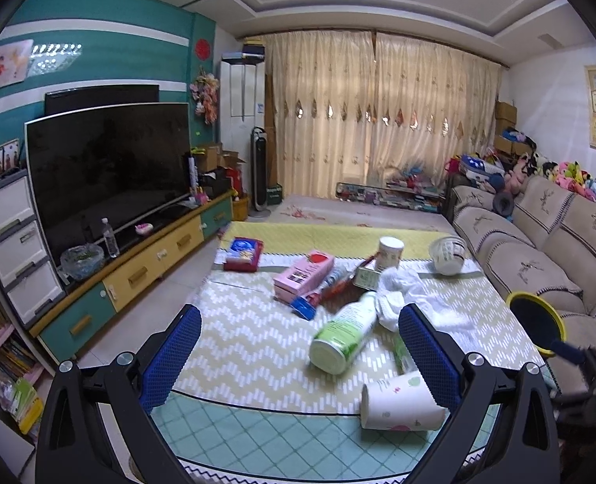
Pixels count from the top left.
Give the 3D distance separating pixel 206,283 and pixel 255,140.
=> 2.15 m
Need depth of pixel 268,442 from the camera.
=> 0.18 m
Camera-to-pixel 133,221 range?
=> 1.40 m
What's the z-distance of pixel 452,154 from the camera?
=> 2.34 m
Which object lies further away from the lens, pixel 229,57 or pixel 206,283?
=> Pixel 229,57
